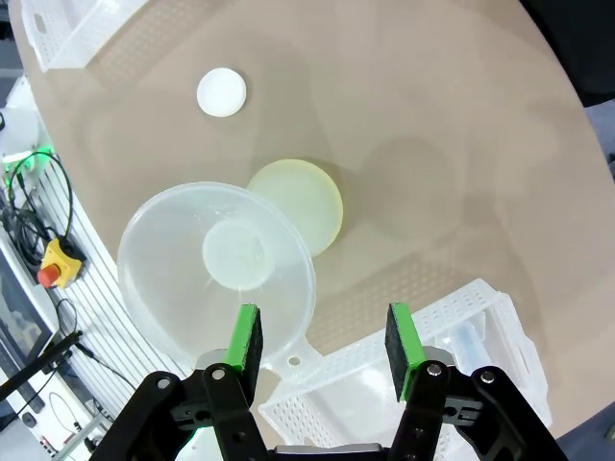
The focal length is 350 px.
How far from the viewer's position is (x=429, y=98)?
0.316 m

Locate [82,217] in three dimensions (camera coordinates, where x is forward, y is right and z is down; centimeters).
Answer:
(59.8, -45.9, -3.6)

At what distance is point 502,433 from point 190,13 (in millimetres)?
449

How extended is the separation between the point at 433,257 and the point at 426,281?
28 millimetres

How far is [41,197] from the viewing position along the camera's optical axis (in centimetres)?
60.7

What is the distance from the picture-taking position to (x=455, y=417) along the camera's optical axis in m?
0.092

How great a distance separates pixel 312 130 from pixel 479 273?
0.236 meters

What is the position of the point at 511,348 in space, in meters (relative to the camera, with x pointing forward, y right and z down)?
(0.360, 0.245, 0.138)

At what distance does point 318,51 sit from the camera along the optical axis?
32.3 cm

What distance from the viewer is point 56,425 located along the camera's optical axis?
0.755 metres

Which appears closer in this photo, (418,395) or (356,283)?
(418,395)

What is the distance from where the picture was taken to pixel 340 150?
0.345 meters

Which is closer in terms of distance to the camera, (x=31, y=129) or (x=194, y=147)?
(x=194, y=147)

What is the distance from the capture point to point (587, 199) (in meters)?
0.306

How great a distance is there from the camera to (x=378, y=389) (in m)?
0.405

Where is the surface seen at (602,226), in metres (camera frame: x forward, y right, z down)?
(0.308, 0.346, -0.011)

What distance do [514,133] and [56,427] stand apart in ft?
4.314

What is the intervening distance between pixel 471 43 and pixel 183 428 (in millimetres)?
385

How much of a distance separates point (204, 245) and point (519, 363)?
1.230ft

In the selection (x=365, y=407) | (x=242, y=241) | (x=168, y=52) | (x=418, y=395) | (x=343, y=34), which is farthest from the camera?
(x=365, y=407)

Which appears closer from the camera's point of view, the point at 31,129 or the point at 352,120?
the point at 352,120

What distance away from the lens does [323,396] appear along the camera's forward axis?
16.59 inches

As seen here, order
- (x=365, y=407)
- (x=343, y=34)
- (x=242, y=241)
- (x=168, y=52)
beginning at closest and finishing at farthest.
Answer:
(x=242, y=241) < (x=343, y=34) < (x=168, y=52) < (x=365, y=407)
